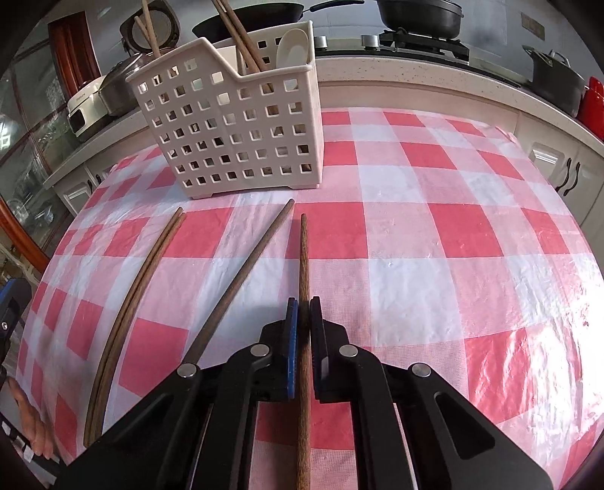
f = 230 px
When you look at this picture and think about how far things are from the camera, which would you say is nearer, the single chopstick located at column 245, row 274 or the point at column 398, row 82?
the single chopstick located at column 245, row 274
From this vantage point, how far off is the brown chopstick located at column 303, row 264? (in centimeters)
14.9 centimeters.
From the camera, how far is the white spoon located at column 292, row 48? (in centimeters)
Maybe 15.2 centimeters.
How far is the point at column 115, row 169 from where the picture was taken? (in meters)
0.385 meters, roughly.
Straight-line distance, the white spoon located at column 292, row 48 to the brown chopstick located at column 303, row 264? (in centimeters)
About 19.1 centimeters.
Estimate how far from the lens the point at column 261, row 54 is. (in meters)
It's roughly 0.162 meters from the lens.
